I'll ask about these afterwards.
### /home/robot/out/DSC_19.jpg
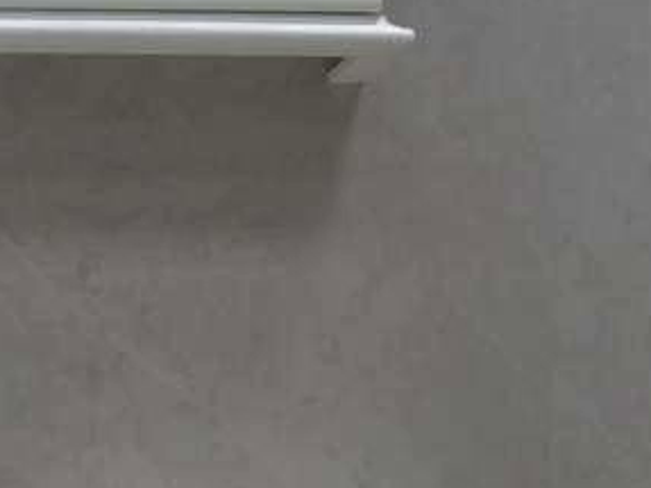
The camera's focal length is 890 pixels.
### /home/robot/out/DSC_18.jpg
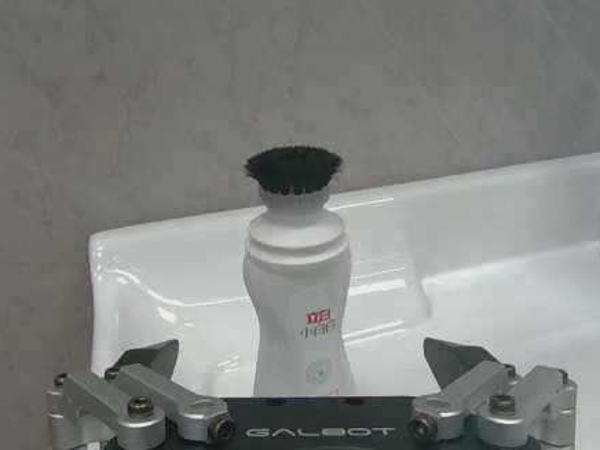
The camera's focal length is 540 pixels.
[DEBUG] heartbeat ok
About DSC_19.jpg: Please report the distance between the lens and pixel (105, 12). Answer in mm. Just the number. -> 587
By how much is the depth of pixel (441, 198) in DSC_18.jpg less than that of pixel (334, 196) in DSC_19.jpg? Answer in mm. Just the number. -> 324
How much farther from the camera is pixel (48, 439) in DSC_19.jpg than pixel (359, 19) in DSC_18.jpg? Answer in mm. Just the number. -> 302
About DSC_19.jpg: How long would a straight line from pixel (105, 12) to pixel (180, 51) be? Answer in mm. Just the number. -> 57
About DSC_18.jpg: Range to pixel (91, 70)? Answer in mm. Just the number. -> 331
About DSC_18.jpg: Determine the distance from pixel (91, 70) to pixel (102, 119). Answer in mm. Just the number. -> 30
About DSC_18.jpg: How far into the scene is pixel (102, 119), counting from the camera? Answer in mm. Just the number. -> 343
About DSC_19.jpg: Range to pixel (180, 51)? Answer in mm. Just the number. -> 615
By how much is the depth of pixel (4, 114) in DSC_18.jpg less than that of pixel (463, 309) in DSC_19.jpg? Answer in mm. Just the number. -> 433
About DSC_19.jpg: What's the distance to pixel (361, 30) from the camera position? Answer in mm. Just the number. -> 619
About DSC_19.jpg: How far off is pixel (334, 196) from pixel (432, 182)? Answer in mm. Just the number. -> 81
